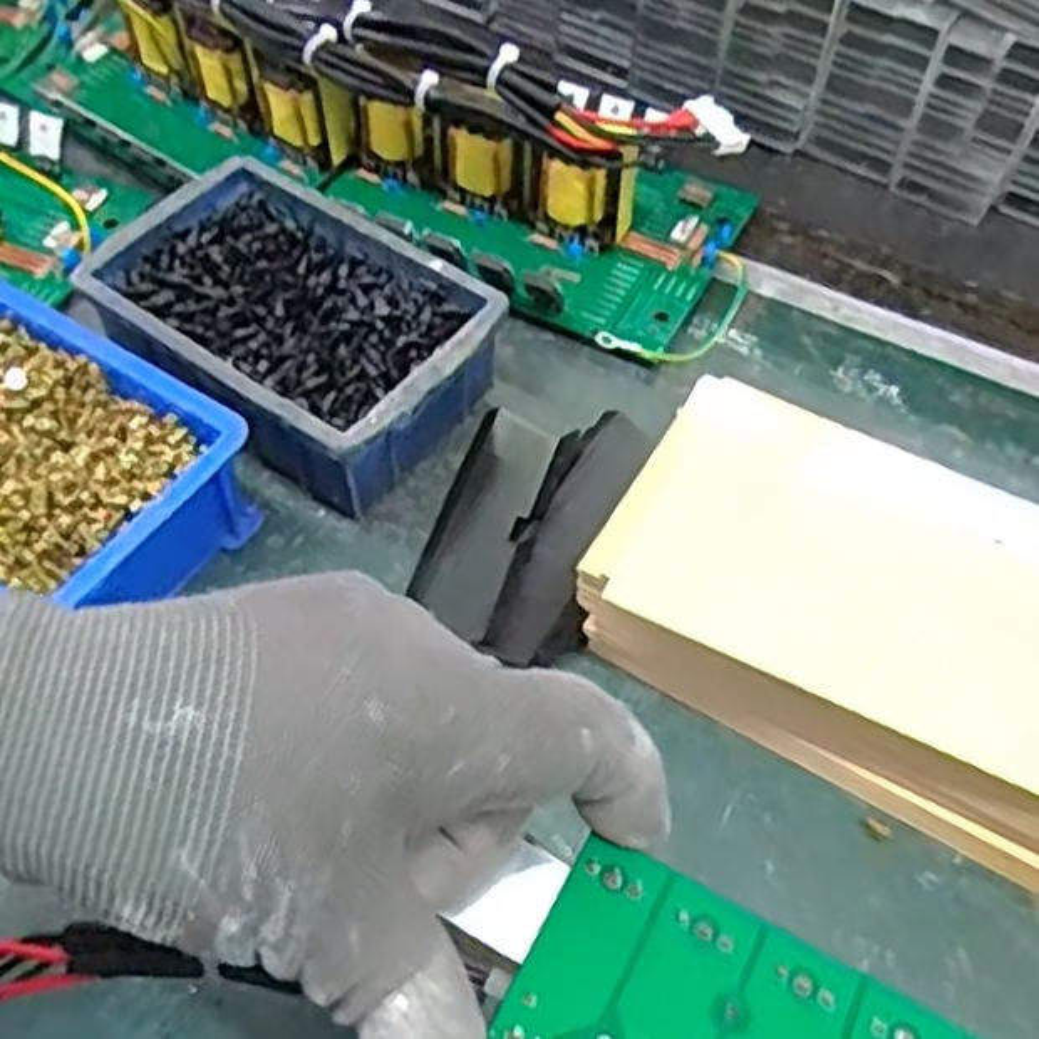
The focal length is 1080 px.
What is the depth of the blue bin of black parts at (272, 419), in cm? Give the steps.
Edge pixels: (155, 203), (445, 437)
Physical span ≈ 14.6 cm
Span in the image = √((445 − 155)² + (437 − 203)²) = 373 px
Distance = focal length × physical span / span in the image = 1080 × 14.6 / 373 = 42.3 cm
